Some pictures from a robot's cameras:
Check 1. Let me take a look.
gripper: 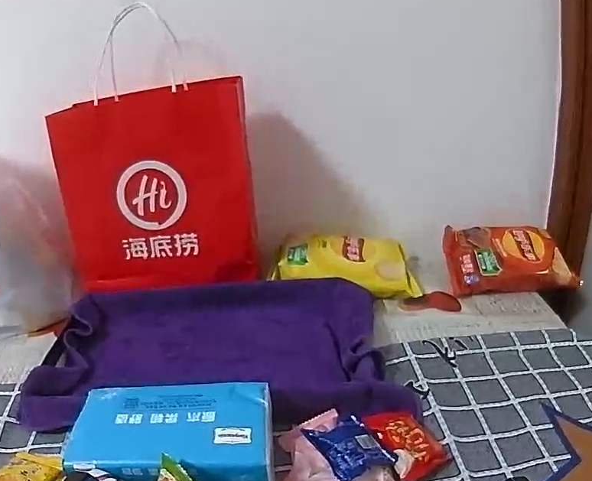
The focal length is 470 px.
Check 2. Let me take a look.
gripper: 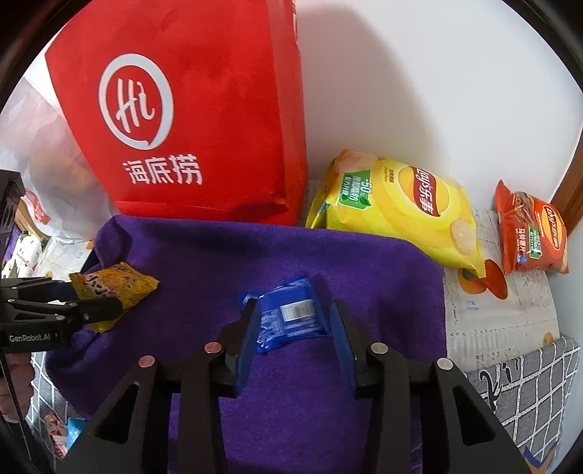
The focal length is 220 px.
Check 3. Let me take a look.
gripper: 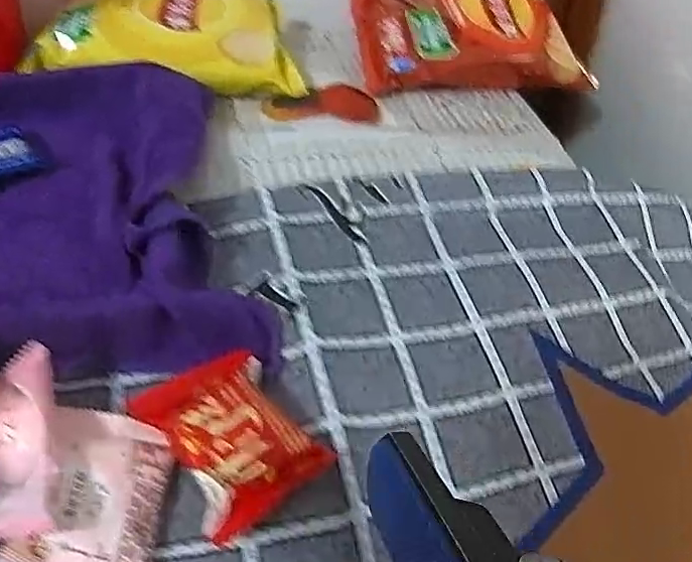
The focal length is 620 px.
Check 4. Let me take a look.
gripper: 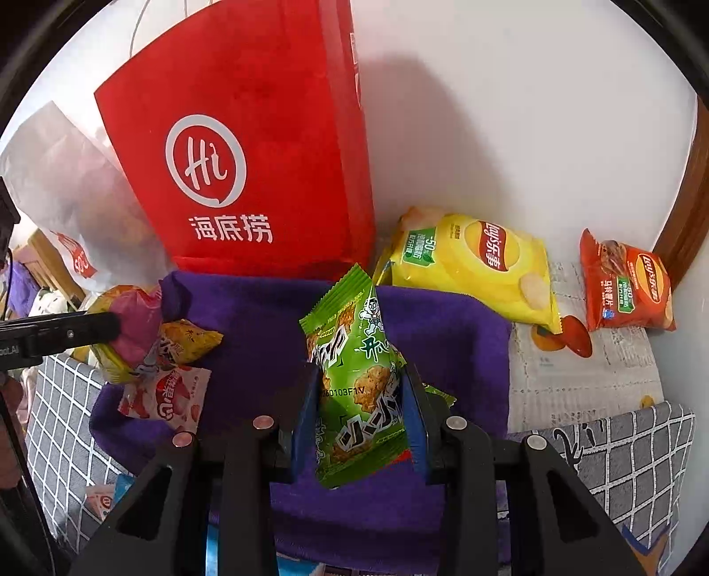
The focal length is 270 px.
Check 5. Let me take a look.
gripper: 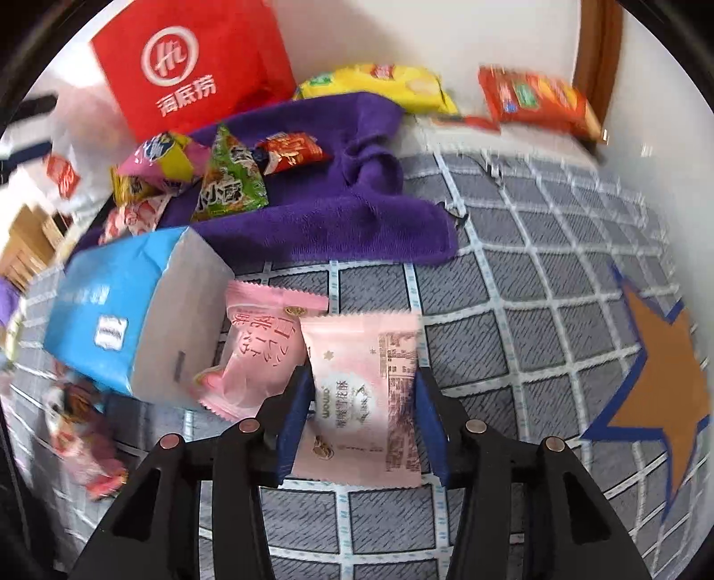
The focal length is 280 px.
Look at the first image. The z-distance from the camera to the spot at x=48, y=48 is 56 centimetres.
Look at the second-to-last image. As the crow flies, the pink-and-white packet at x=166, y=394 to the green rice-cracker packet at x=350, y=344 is 18 centimetres.
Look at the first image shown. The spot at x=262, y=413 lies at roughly 33 centimetres from the camera.
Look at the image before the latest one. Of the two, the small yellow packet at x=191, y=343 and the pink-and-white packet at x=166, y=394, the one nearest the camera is the pink-and-white packet.
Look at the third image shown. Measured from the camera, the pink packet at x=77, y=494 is 19 centimetres away.
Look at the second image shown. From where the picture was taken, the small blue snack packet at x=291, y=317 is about 15 centimetres away.
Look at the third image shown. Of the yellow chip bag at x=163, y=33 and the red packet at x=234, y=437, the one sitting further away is the yellow chip bag.
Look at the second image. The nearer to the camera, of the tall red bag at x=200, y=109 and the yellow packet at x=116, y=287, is the tall red bag.
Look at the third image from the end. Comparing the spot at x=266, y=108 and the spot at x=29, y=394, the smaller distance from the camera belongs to the spot at x=29, y=394.
